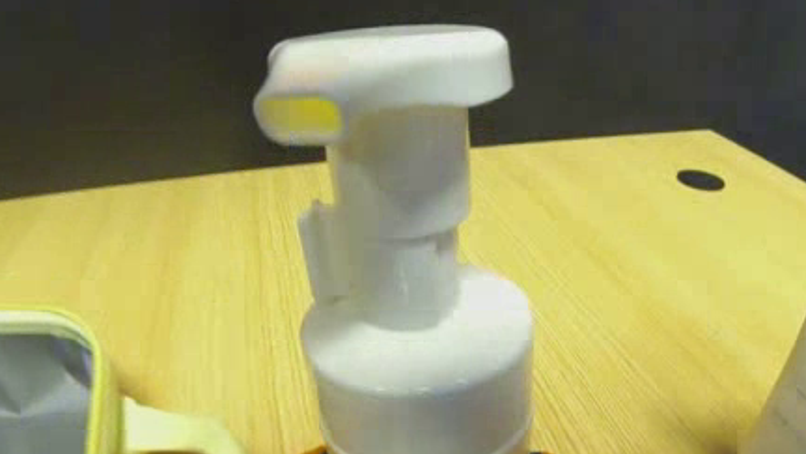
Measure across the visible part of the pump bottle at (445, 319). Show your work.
Real span ≈ 4.4 cm
Endpoints: (301, 333), (532, 311)
Apparent span = √((532 − 301)² + (333 − 311)²) = 232 px
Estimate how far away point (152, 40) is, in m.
0.49
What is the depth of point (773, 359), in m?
0.35
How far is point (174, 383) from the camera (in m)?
0.34
